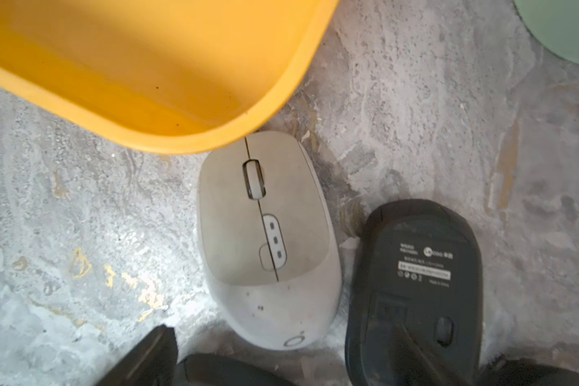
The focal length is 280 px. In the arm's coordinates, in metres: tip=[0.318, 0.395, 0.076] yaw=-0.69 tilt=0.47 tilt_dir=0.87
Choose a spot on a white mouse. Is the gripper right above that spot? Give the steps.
White mouse: pixel (264, 220)
Where the gripper would land: (286, 305)
Gap right in the picture ~ -0.009 m
Gap up in the picture ~ 0.035 m
Picture right, in the arm's axes = (cos(yaw), sin(yaw)) = (cos(-0.69), sin(-0.69)) = (0.771, -0.637)
Picture up, in the arm's axes = (-sin(yaw), cos(yaw)) = (0.637, 0.771)
Move = gap right * picture right + gap up * picture up = -0.009 * (0.771, -0.637) + 0.035 * (0.637, 0.771) = (0.015, 0.033) m
New position = tip + move = (0.318, 0.395) + (0.015, 0.033) = (0.333, 0.428) m
Length of the move = sqrt(0.015**2 + 0.033**2) = 0.036 m
Lined up (within 0.02 m)? 0.036 >= 0.02, so no
